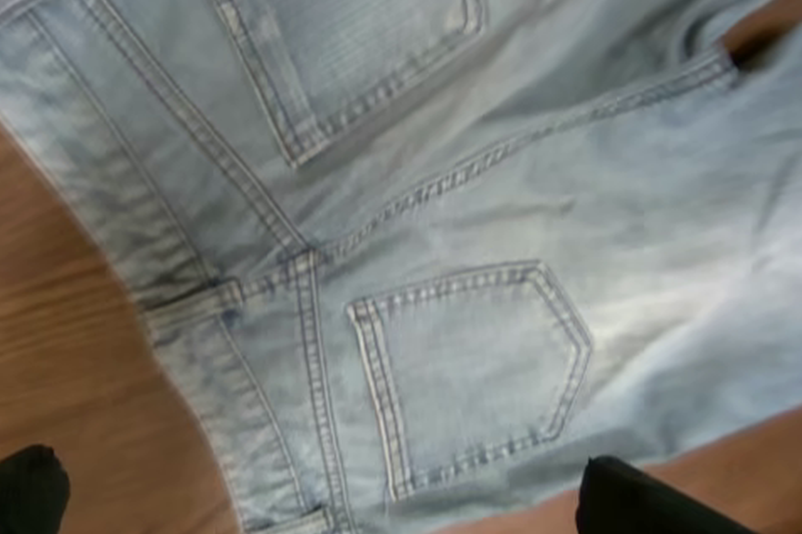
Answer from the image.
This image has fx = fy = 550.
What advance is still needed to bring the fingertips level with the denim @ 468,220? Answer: Roughly 0.205 meters.
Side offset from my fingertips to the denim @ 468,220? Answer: 0.077 meters right.
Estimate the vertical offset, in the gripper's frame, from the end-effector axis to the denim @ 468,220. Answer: 0.026 meters down.
